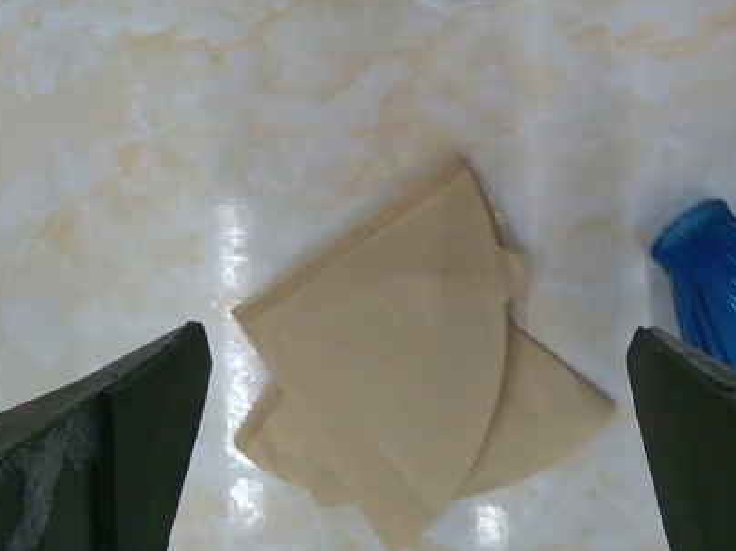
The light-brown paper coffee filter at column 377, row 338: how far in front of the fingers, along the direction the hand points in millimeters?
72 millimeters

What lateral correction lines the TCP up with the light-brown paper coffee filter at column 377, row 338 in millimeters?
left 19 millimeters

